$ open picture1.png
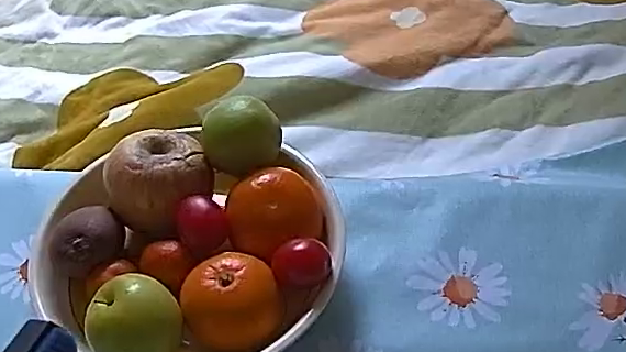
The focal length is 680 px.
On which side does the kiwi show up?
left
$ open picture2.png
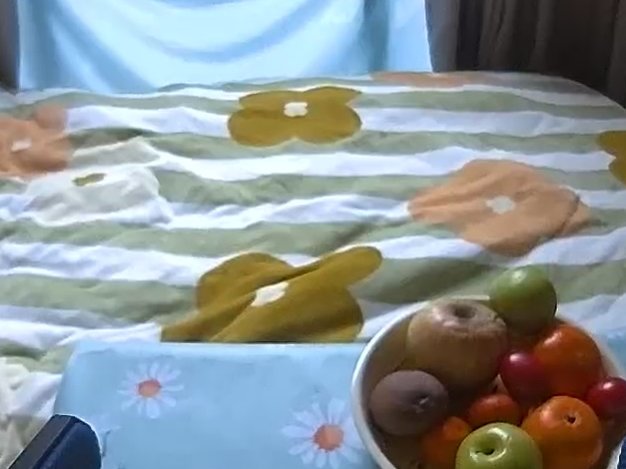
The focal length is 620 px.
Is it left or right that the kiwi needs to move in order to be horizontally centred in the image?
left
